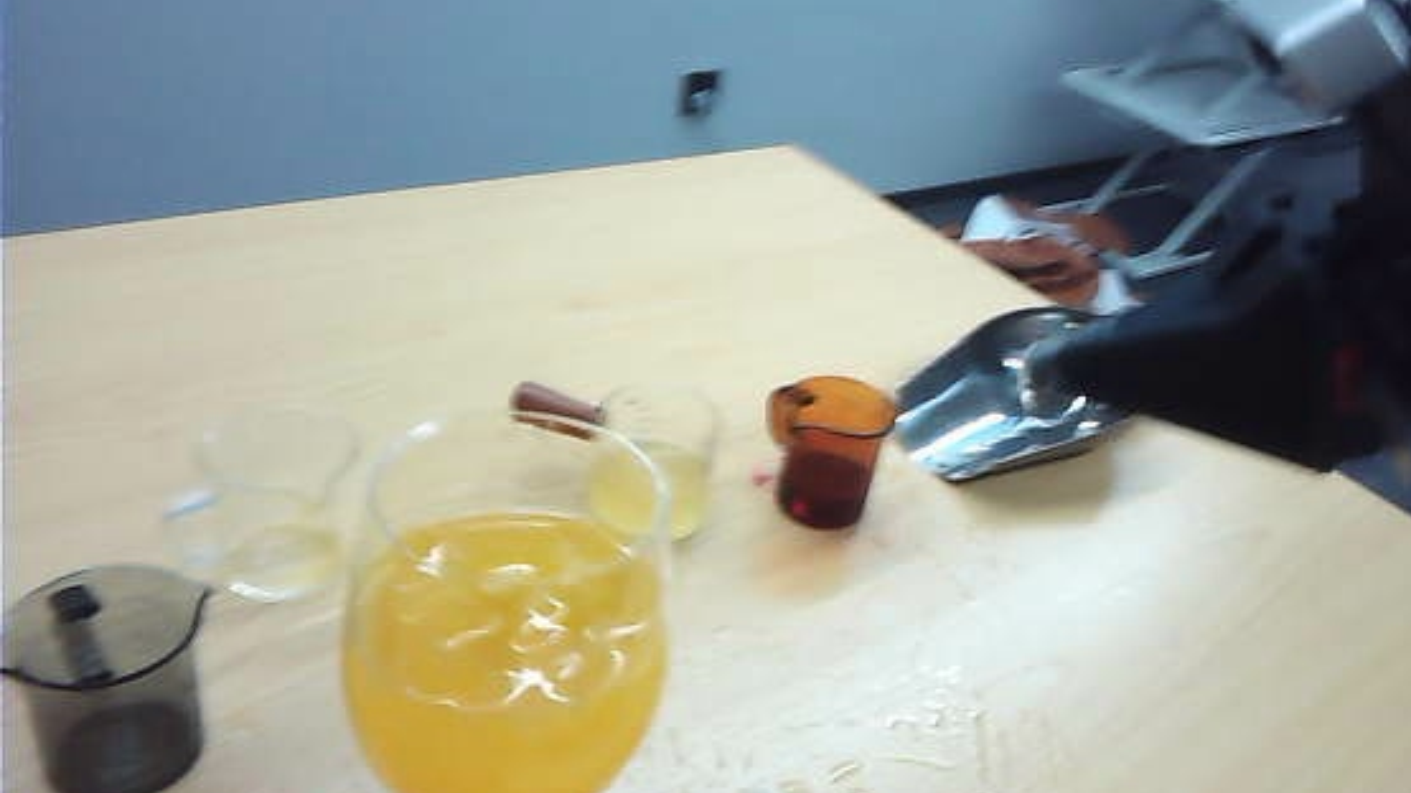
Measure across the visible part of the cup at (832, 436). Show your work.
Actual size: about 7.9 cm
Edge pixels: (832, 377), (832, 527)
Apparent size = 527 - 377 = 150 px
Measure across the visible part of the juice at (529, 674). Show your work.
Actual size: about 7.1 cm
Edge pixels: (344, 674), (662, 674)
Apparent size = 662 - 344 = 318 px
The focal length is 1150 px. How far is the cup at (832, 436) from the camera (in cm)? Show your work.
Depth = focal length * actual size / apparent size = 1150 * 7.9 / 150 = 60.6 cm
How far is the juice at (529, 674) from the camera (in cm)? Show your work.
Depth = focal length * actual size / apparent size = 1150 * 7.1 / 318 = 25.7 cm
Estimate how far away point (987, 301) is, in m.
0.871
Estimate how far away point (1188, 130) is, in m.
2.930
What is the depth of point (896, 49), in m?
2.745
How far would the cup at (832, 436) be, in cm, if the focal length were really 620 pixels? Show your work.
Depth = focal length * actual size / apparent size = 620 * 7.9 / 150 = 32.7 cm
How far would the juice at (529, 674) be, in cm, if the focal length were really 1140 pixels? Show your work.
Depth = focal length * actual size / apparent size = 1140 * 7.1 / 318 = 25.5 cm
